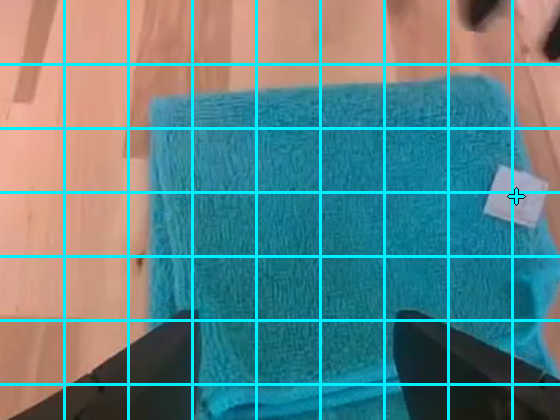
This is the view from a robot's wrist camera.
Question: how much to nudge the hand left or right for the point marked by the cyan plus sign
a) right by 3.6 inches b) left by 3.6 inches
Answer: a

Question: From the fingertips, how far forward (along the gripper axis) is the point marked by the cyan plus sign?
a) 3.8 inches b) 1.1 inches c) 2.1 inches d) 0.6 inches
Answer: a

